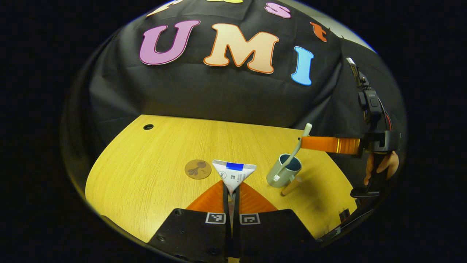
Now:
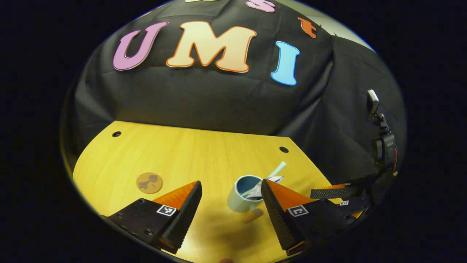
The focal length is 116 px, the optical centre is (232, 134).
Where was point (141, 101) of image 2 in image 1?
[173, 96]
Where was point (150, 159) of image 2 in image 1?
[192, 147]
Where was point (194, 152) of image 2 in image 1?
[231, 141]
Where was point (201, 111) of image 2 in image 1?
[232, 105]
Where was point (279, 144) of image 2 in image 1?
[297, 135]
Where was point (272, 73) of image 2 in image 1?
[292, 75]
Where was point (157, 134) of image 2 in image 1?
[193, 126]
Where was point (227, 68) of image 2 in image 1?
[257, 69]
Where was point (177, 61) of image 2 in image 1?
[214, 60]
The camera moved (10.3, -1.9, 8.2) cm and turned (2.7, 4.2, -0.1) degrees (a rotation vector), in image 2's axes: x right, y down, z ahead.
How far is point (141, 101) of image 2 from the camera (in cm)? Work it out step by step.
In image 1: (173, 96)
Lens distortion: too large to triangulate
Depth by eye ≈ 40.4 cm
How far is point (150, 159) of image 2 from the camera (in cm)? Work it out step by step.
In image 1: (192, 147)
Lens distortion: too large to triangulate
Depth by eye ≈ 31.9 cm
